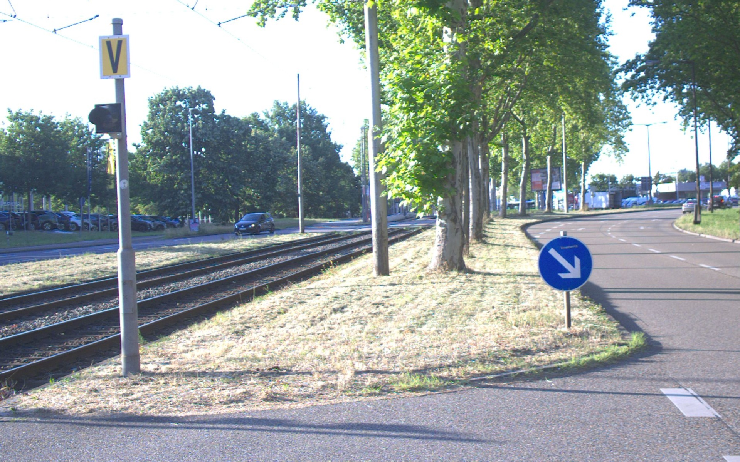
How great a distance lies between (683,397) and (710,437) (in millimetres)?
1737

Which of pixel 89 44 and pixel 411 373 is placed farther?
pixel 89 44

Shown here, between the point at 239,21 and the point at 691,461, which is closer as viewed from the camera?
the point at 691,461

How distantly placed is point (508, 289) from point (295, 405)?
11612mm

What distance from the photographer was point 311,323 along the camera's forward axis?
1698cm

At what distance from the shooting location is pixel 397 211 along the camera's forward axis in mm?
27100

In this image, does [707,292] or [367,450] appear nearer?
[367,450]

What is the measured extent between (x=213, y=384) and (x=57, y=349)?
6532mm

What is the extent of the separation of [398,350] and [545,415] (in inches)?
156

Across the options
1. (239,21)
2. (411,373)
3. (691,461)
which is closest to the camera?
(691,461)

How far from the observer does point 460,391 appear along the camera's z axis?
10907 millimetres

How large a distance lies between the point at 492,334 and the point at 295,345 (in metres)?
2.16

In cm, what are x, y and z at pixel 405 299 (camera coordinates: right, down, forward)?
(57, 110, 1991)

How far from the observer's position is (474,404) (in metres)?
10.1

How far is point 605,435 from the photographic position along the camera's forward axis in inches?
345

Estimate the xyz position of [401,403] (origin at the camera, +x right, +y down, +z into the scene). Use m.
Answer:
(0.27, 1.36, 10.22)

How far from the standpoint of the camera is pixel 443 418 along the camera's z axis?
955 centimetres

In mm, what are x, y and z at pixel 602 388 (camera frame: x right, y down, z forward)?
(1944, 1336, 10945)

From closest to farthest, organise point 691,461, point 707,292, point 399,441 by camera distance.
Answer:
point 691,461
point 399,441
point 707,292

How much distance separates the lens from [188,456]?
323 inches

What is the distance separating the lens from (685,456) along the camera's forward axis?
26.3ft

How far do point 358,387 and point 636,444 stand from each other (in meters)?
3.03

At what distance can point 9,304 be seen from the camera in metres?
26.0
